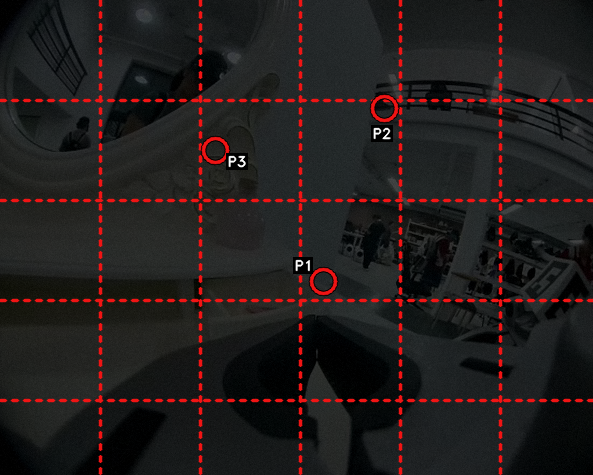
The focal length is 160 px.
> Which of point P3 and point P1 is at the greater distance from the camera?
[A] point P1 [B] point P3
[A] point P1
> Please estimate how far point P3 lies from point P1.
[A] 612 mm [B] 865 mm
[A] 612 mm
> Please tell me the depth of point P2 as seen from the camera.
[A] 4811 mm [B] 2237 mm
[B] 2237 mm
